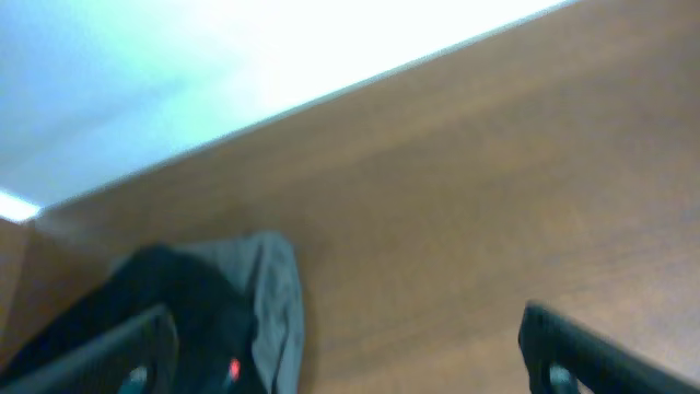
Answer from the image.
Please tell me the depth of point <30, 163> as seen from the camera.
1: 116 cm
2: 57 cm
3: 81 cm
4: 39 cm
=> 2
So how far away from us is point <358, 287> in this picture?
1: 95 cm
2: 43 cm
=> 2
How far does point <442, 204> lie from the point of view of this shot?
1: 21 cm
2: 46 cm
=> 2
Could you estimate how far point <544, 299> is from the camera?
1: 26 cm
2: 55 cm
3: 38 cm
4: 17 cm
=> 3
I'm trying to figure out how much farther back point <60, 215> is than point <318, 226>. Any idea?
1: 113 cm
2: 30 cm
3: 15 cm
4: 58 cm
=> 3
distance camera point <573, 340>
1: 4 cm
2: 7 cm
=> 2
